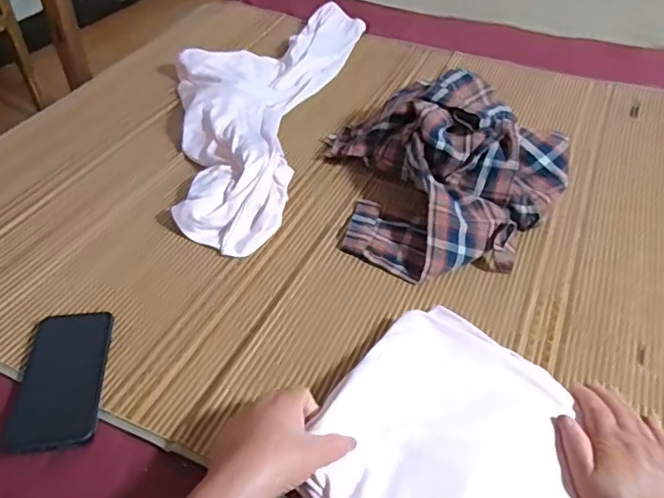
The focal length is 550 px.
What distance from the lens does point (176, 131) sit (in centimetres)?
87.7

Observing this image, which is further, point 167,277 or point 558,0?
point 558,0

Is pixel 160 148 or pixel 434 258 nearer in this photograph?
pixel 434 258

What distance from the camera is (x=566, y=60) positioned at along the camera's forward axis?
3.830 feet

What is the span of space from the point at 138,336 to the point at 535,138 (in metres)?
0.565

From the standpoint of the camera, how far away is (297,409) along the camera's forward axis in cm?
45.4

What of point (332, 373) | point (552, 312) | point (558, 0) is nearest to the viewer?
point (332, 373)

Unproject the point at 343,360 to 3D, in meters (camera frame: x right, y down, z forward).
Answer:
(0.011, 0.119, 0.586)

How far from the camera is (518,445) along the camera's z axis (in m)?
0.497

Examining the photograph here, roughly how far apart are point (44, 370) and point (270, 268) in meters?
0.274

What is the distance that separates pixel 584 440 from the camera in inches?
19.40

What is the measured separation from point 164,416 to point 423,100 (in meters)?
0.540

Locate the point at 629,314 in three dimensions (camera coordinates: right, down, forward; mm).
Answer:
(345, 77, 663)

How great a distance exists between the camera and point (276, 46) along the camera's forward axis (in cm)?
113.3

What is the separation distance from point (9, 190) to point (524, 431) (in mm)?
718

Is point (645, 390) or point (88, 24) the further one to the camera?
point (88, 24)

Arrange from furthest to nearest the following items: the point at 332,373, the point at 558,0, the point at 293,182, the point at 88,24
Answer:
the point at 88,24, the point at 558,0, the point at 293,182, the point at 332,373

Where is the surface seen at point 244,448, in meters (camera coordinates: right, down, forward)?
(-0.067, 0.151, 0.407)

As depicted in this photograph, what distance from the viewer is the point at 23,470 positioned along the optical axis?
477 millimetres

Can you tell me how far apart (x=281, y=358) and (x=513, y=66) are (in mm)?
833

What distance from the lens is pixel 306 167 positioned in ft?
2.765

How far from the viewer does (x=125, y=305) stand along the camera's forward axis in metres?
0.623

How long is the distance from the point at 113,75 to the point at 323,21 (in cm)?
43.1
